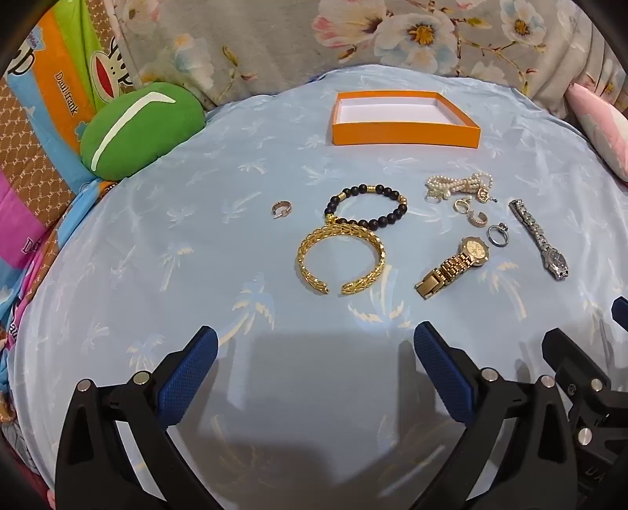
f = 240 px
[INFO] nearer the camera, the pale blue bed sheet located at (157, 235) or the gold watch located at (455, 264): The gold watch
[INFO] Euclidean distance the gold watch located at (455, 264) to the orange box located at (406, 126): 211 mm
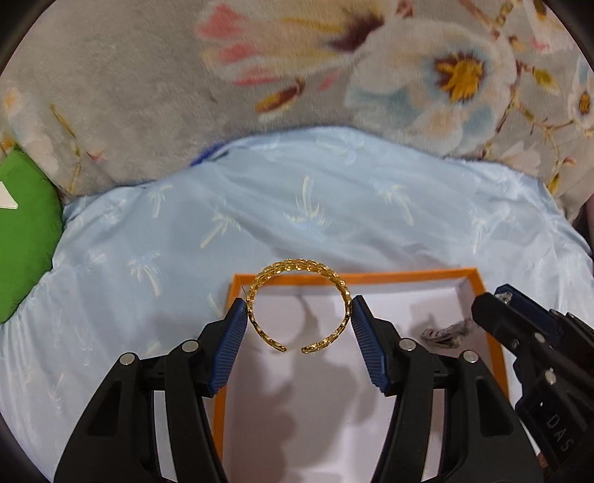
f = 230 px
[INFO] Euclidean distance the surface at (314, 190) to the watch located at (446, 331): 162 mm
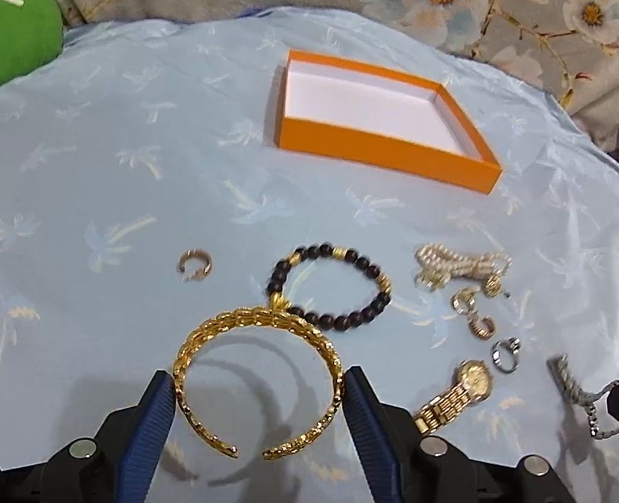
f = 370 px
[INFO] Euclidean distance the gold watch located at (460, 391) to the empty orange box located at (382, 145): 202 mm
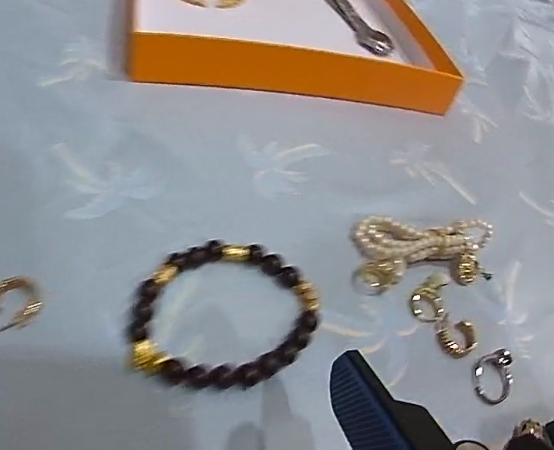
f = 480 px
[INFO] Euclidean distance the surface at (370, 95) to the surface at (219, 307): 174 mm
